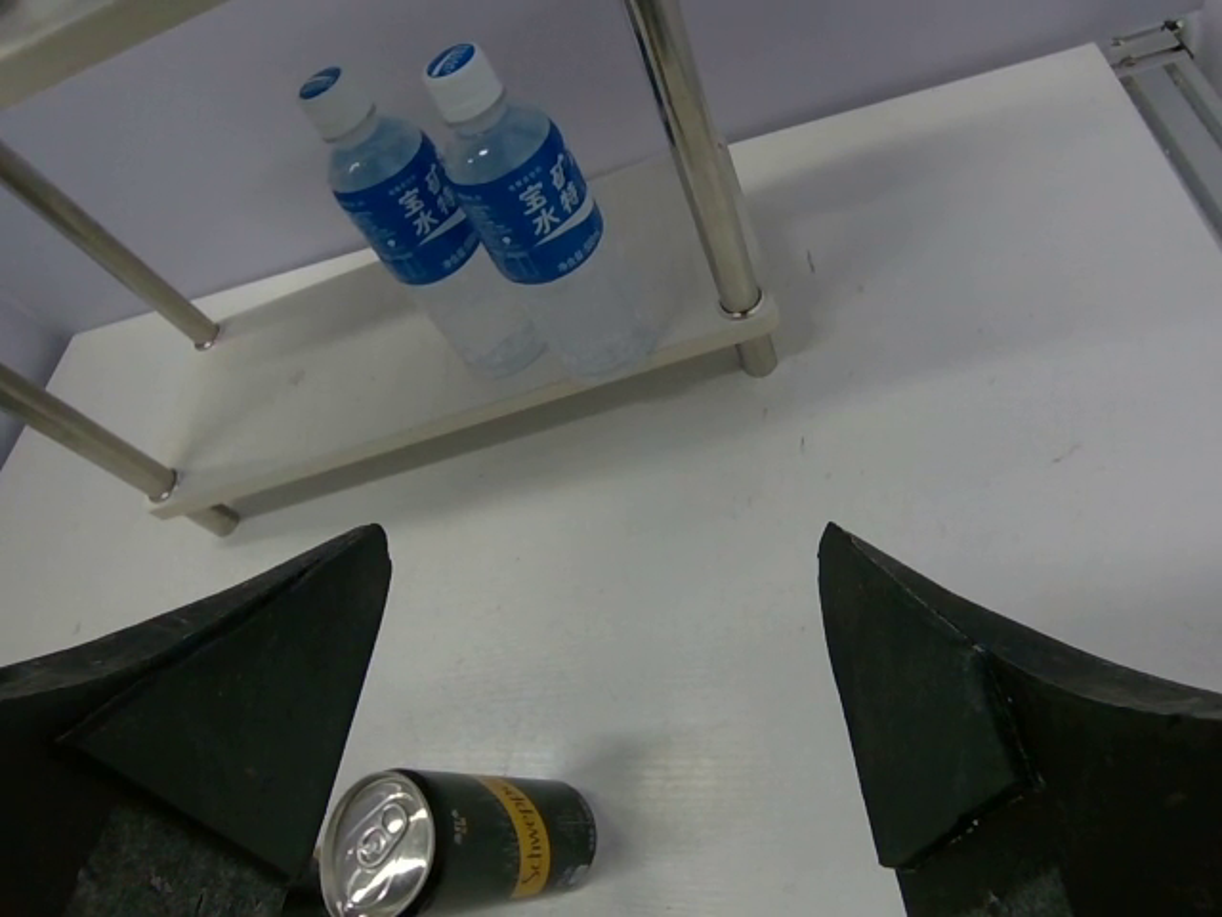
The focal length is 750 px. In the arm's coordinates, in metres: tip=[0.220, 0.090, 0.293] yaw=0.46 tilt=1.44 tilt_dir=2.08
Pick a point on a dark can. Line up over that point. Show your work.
Dark can: at (417, 841)
Where the gripper would land: (814, 779)
Offset right in the picture ≈ -0.132 m
Offset up in the picture ≈ -0.038 m
Picture right, in the arm's axes = (cos(yaw), sin(yaw)) = (cos(0.46), sin(0.46)) = (0.896, 0.444)
Picture up, in the arm's axes = (-sin(yaw), cos(yaw)) = (-0.444, 0.896)
Move = offset right * picture right + offset up * picture up = -0.132 * (0.896, 0.444) + (-0.038) * (-0.444, 0.896) = (-0.101, -0.093) m
Target = tip + move = (0.220, 0.090) + (-0.101, -0.093) = (0.119, -0.003) m
Distance to move = sqrt((-0.101)^2 + (-0.093)^2) = 0.137 m
Lined up before the move (within 0.02 m)? 0.137 >= 0.02, so no
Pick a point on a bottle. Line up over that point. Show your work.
Bottle: at (392, 190)
Where the gripper would land: (814, 779)
Offset right in the picture ≈ -0.156 m
Offset up in the picture ≈ 0.262 m
Picture right, in the arm's axes = (cos(yaw), sin(yaw)) = (cos(0.46), sin(0.46)) = (0.896, 0.444)
Picture up, in the arm's axes = (-sin(yaw), cos(yaw)) = (-0.444, 0.896)
Move = offset right * picture right + offset up * picture up = -0.156 * (0.896, 0.444) + 0.262 * (-0.444, 0.896) = (-0.256, 0.165) m
Target = tip + move = (0.220, 0.090) + (-0.256, 0.165) = (-0.036, 0.255) m
Distance to move = sqrt((-0.256)^2 + 0.165^2) = 0.305 m
Lined up before the move (within 0.02 m)? 0.305 >= 0.02, so no
